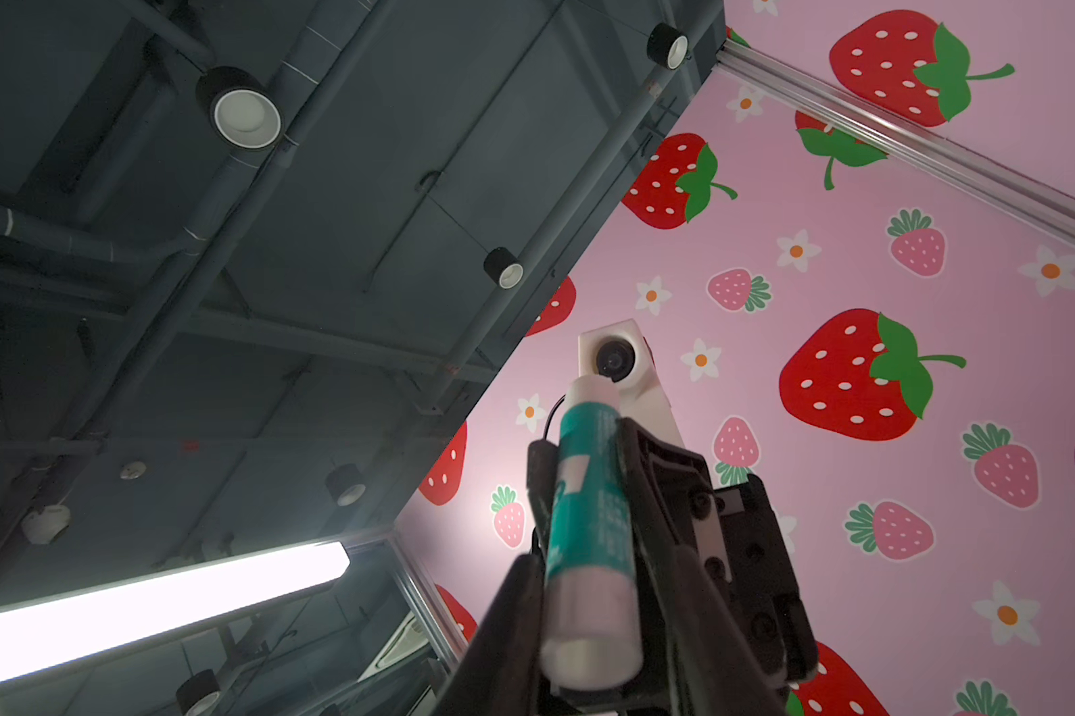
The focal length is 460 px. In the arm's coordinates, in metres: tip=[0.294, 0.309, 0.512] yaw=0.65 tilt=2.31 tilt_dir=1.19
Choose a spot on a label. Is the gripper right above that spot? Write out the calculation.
Label: pixel (589, 511)
Spot straight below the gripper: (604, 579)
Error right in the image: about 0.005 m, after correcting for the viewing angle (in raw pixels, the point is left of the landing spot)
Error up in the image: about -0.006 m, after correcting for the viewing angle (in raw pixels, the point is above the landing spot)
Image right, in the arm's axes = (cos(yaw), sin(yaw)) = (cos(0.65), sin(0.65)) = (0.796, 0.605)
Image up, in the arm's axes = (-sin(yaw), cos(yaw)) = (-0.605, 0.796)
Move = error right * image right + error up * image up = 0.005 * (0.796, 0.605) + (-0.006) * (-0.605, 0.796) = (0.008, -0.002) m
New position = tip + move = (0.294, 0.309) + (0.008, -0.002) = (0.302, 0.307) m
Distance to move = sqrt(0.008^2 + (-0.002)^2) = 0.008 m
Lined up (within 0.02 m)? 0.008 < 0.02, so yes
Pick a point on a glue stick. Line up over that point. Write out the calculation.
Glue stick: pixel (589, 655)
Spot straight below the gripper: (604, 579)
Error right in the image: about -0.011 m
Error up in the image: about -0.011 m
Image right, in the arm's axes = (cos(yaw), sin(yaw)) = (cos(0.65), sin(0.65)) = (0.796, 0.605)
Image up, in the arm's axes = (-sin(yaw), cos(yaw)) = (-0.605, 0.796)
Move = error right * image right + error up * image up = -0.011 * (0.796, 0.605) + (-0.011) * (-0.605, 0.796) = (-0.002, -0.015) m
New position = tip + move = (0.294, 0.309) + (-0.002, -0.015) = (0.292, 0.294) m
Distance to move = sqrt((-0.002)^2 + (-0.015)^2) = 0.015 m
Lined up to begin with (within 0.02 m)? 0.015 < 0.02, so yes
